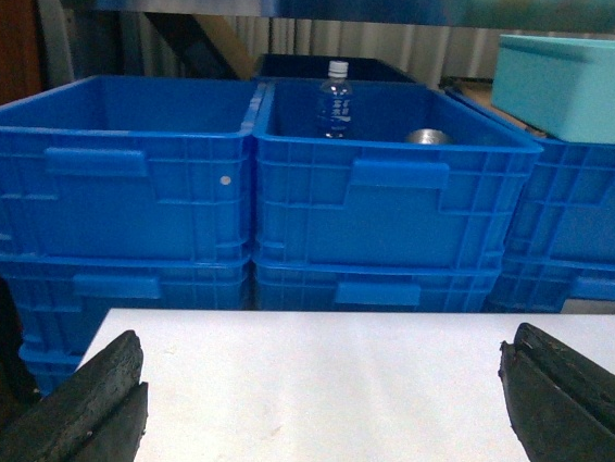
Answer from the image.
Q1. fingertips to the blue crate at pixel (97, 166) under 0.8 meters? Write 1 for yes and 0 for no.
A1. 1

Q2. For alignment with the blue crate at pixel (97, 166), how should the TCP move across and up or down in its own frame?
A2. left by 0.204 meters / down by 0.087 meters

